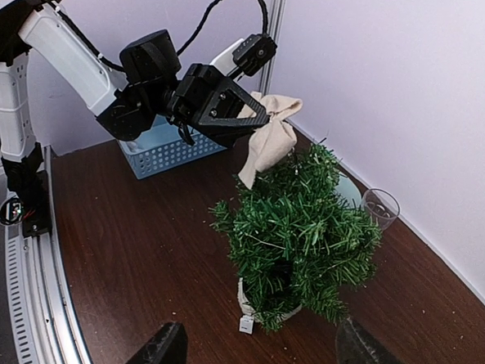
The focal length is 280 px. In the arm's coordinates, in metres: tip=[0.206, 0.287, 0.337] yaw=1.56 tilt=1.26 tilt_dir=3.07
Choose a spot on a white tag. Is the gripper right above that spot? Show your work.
White tag: pixel (247, 321)
Where the gripper would land: below the image
Offset right in the image ≈ 0.024 m
Offset up in the image ≈ 0.117 m
Image right, in the arm's axes = (cos(yaw), sin(yaw)) = (cos(1.56), sin(1.56)) = (0.011, 1.000)
Image up, in the arm's axes = (-sin(yaw), cos(yaw)) = (-1.000, 0.011)
Move = offset right * image right + offset up * image up = 0.024 * (0.011, 1.000) + 0.117 * (-1.000, 0.011) = (-0.117, 0.025) m
Target = tip + move = (0.206, 0.287) + (-0.117, 0.025) = (0.089, 0.312) m
Distance to move = sqrt((-0.117)^2 + 0.025^2) = 0.120 m
Lined up (within 0.02 m)? 0.120 >= 0.02, so no
